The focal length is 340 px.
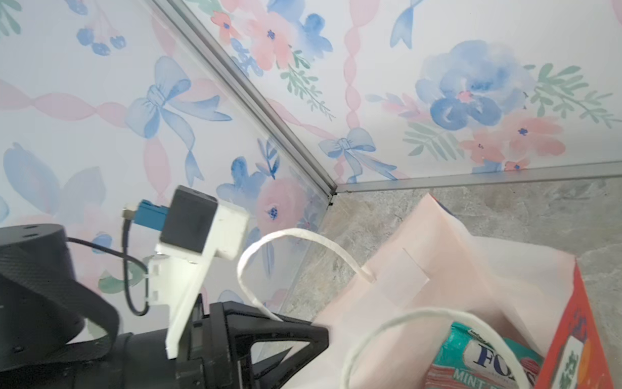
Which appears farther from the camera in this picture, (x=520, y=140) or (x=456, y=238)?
(x=520, y=140)

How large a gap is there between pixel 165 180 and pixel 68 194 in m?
0.140

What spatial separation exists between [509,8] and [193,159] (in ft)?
1.746

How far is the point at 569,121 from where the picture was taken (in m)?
0.451

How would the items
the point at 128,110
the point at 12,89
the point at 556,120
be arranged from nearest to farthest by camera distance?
the point at 556,120, the point at 12,89, the point at 128,110

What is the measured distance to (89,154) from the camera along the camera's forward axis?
0.542m

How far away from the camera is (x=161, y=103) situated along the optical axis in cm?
62.2

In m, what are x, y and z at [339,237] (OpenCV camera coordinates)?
(0.060, 0.089, 0.715)

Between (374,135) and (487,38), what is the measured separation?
26.0 cm

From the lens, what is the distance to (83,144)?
21.14 inches

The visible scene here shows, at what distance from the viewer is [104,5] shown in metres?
0.577

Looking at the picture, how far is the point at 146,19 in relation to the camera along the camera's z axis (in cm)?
61.8

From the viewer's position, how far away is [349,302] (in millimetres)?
259

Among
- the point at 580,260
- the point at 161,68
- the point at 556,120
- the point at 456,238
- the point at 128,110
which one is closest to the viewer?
the point at 456,238

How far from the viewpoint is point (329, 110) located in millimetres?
666

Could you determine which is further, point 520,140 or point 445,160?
point 445,160

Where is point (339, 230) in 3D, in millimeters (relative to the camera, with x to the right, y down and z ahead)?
(62, 77, 726)

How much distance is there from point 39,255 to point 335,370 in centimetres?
20.3

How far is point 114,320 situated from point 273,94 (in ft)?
1.881

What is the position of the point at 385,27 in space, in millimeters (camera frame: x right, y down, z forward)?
(104, -215, 488)

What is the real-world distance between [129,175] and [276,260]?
32.8 cm

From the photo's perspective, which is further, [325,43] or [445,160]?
[445,160]

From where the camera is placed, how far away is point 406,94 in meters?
0.553
